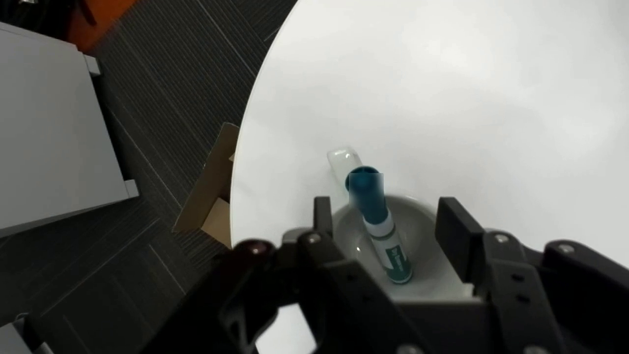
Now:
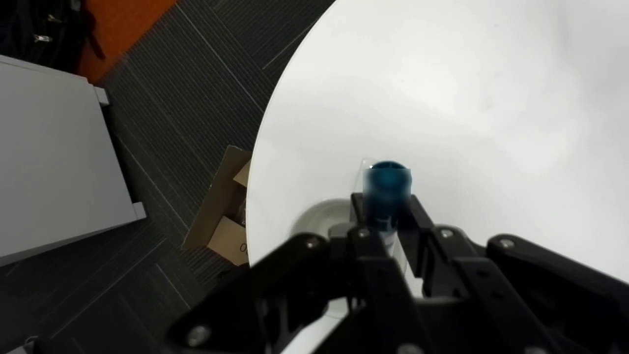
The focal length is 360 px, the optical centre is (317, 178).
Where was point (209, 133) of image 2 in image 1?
[206, 109]
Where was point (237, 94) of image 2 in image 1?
[236, 67]
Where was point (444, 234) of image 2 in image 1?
on the gripper
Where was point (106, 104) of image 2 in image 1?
[97, 74]
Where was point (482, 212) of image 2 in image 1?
[516, 209]
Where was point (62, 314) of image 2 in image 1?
[53, 292]
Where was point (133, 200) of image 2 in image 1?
[125, 178]
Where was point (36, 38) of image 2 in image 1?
[20, 0]
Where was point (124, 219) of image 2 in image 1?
[116, 197]
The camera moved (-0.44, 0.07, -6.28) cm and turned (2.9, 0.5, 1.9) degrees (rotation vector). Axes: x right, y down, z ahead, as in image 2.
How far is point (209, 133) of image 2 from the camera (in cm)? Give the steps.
Match in image 1: (206, 109)
Lens distortion: small
Without the rotation = (206, 109) rotated by (-2.9, -0.5, -1.9) degrees = (202, 131)
Parallax in x = 202 - 209 = -7 px, too small to triangulate
Depth by eye ~ 113.4 cm
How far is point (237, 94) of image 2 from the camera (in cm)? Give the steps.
Match in image 1: (236, 67)
Lens distortion: small
Without the rotation = (236, 67) rotated by (-2.9, -0.5, -1.9) degrees = (231, 89)
Parallax in x = 231 - 237 = -6 px, too small to triangulate
Depth by eye ~ 111.1 cm
